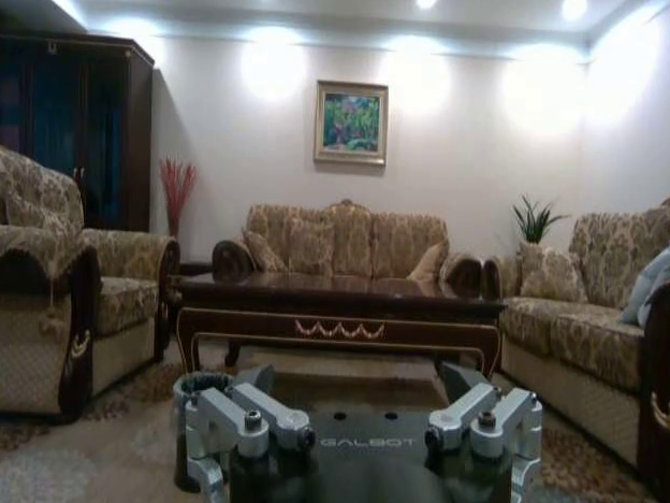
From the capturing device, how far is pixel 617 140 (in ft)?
10.392

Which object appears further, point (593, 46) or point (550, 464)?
point (593, 46)

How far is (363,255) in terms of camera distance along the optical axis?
3.429 m

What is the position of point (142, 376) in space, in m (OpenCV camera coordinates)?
(-1.188, 0.579, 2.138)

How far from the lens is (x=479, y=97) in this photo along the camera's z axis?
3720mm

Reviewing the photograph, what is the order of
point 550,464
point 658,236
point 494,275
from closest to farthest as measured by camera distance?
point 550,464 → point 658,236 → point 494,275

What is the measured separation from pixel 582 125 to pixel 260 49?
3.513 meters

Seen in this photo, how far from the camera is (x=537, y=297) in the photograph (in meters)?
2.312

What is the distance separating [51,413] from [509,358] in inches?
102.18

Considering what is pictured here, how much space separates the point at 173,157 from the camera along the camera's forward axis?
377.3cm

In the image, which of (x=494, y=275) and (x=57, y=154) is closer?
(x=494, y=275)

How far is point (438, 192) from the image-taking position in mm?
3742

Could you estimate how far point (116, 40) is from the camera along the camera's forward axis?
332.8 centimetres

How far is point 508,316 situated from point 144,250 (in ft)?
8.064

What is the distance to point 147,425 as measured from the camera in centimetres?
162.6

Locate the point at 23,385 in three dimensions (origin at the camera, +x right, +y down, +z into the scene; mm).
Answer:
(-1375, 443, 1534)

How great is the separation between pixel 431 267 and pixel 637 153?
6.295 feet

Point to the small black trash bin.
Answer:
(180,435)
